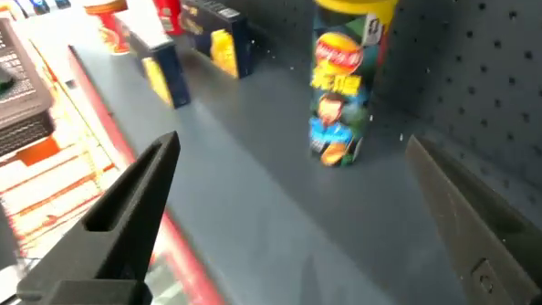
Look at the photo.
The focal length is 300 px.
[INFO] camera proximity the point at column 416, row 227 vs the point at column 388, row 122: the point at column 416, row 227
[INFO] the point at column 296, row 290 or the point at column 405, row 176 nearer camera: the point at column 296, row 290
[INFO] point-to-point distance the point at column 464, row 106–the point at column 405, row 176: 10.3 centimeters
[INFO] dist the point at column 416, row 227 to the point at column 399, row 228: 1.9 centimeters
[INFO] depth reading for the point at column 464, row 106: 31.0 centimeters
